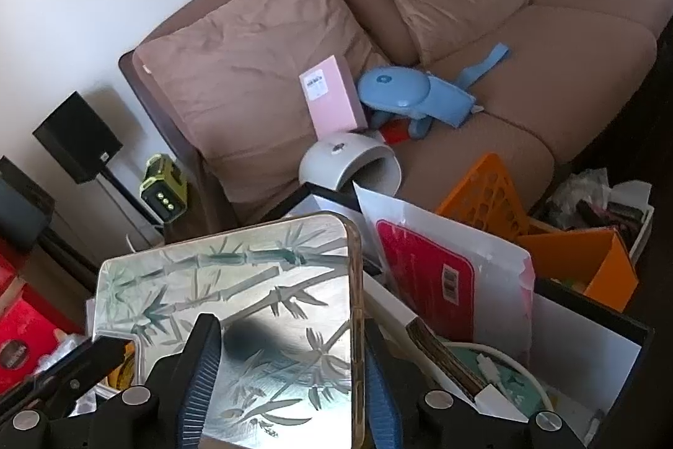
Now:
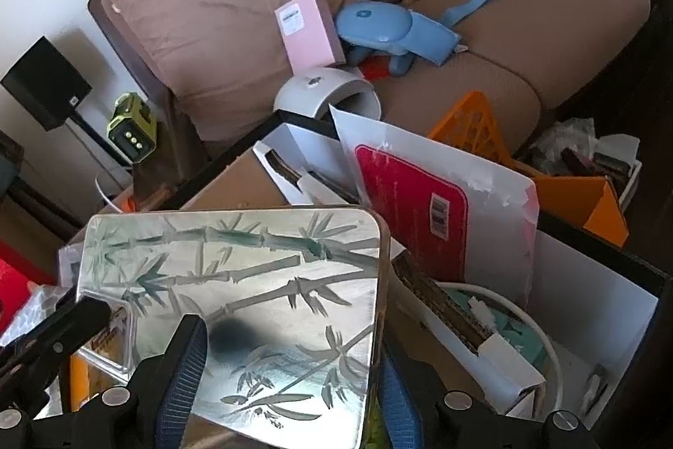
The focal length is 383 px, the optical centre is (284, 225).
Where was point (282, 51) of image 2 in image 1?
[307, 115]
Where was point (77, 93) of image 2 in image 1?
[108, 149]
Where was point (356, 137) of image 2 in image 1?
[377, 213]
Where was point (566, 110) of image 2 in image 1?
[581, 162]
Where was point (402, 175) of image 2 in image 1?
[418, 248]
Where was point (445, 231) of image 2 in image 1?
[456, 297]
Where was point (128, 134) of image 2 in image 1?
[160, 195]
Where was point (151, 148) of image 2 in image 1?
[182, 209]
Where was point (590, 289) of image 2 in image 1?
[584, 342]
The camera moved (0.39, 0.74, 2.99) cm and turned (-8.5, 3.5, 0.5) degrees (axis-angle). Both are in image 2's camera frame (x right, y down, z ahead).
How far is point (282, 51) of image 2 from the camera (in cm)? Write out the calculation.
Same point in image 1: (307, 115)
Lens distortion: too large to triangulate
Depth by eye ≈ 77.8 cm
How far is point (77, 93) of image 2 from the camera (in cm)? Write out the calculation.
Same point in image 1: (108, 149)
Lens distortion: too large to triangulate
Depth by eye ≈ 87.3 cm
